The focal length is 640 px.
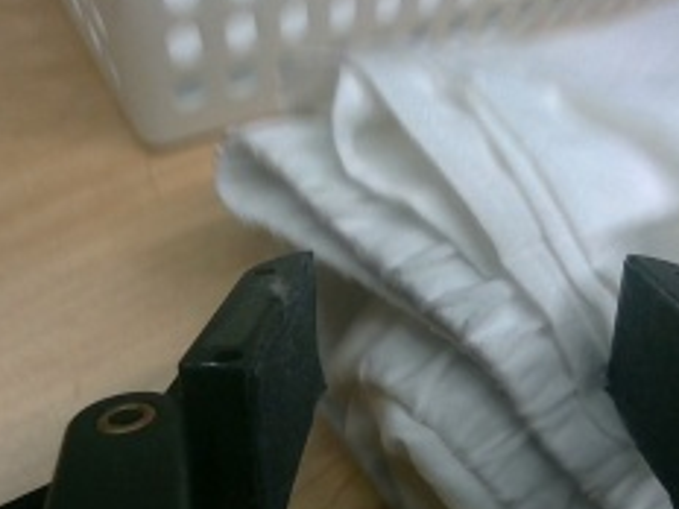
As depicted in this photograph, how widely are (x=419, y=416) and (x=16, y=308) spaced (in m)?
0.103

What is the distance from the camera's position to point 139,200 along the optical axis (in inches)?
7.10

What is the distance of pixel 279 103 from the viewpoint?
0.653 ft

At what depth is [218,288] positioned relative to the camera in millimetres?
166

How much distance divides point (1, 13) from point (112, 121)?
5.8cm

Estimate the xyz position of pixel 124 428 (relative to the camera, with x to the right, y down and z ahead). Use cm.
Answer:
(-2.3, 1.9, 7.0)

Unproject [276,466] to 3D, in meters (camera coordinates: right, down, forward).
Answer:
(-0.008, 0.027, 0.080)

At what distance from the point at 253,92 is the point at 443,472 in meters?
0.128

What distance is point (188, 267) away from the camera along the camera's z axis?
0.169 meters

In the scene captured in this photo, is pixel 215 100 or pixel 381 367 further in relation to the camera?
pixel 215 100

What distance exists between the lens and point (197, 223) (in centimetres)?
17.8

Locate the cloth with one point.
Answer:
(671,197)

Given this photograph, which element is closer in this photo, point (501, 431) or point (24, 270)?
point (501, 431)

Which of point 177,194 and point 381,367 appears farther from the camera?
point 177,194

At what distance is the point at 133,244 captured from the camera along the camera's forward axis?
0.565 ft

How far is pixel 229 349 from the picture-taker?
7.7 cm

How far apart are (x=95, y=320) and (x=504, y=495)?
106 mm

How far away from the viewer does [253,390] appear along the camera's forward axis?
74mm
